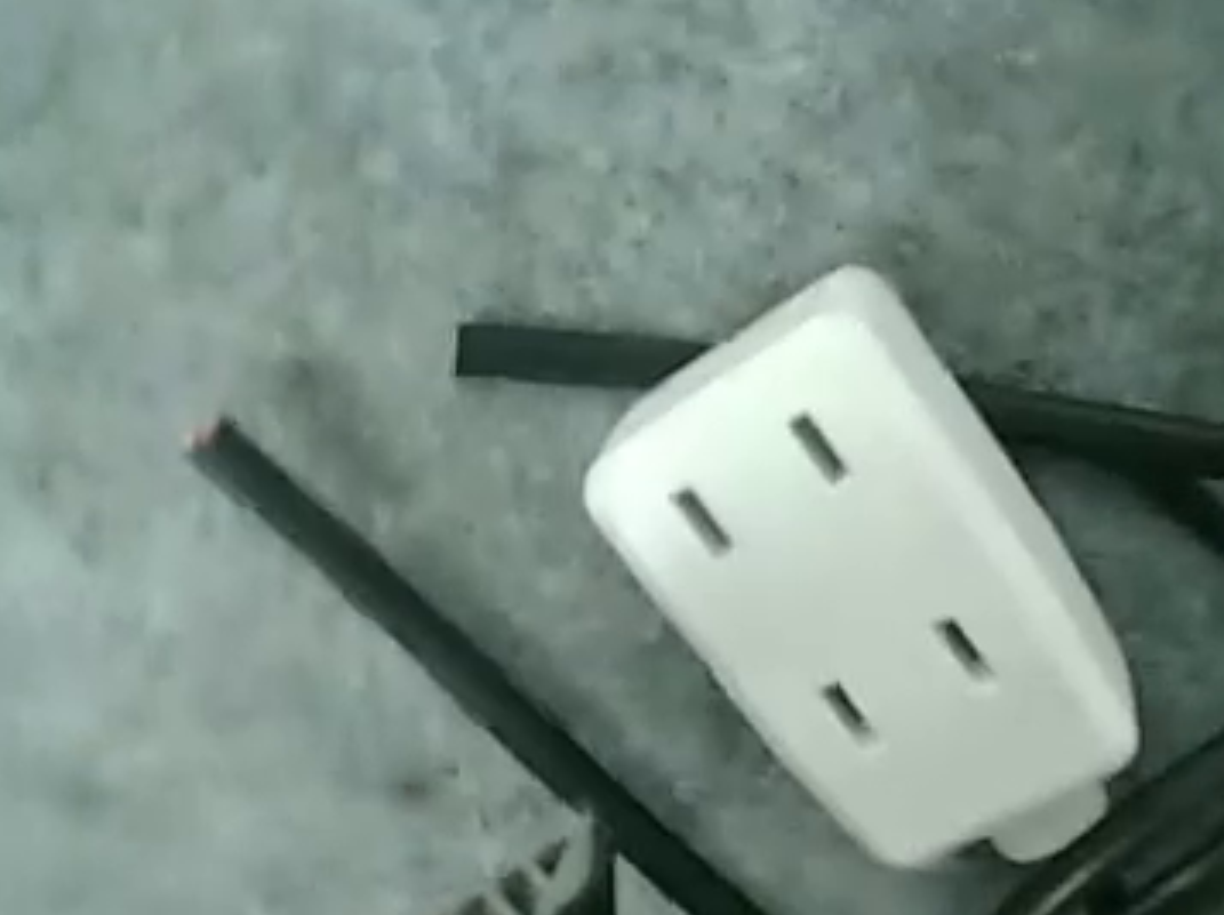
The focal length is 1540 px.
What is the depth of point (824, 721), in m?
0.137
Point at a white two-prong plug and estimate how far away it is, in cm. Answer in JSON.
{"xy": [807, 495], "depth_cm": 13.0}
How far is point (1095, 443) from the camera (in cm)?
15.7
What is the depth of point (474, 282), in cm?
15.0
